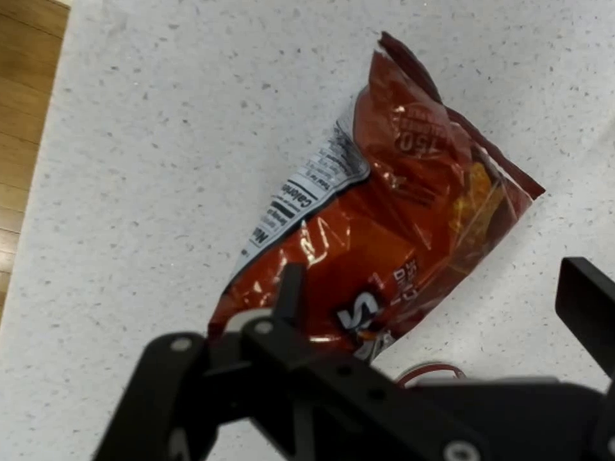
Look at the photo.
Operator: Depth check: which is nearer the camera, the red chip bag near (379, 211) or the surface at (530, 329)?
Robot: The red chip bag near (379, 211).
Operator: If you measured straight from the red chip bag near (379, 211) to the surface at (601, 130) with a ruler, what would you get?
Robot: Roughly 153 millimeters.
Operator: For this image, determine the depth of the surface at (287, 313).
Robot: Roughly 126 millimeters.
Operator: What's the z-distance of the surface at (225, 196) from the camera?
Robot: Roughly 214 millimeters.
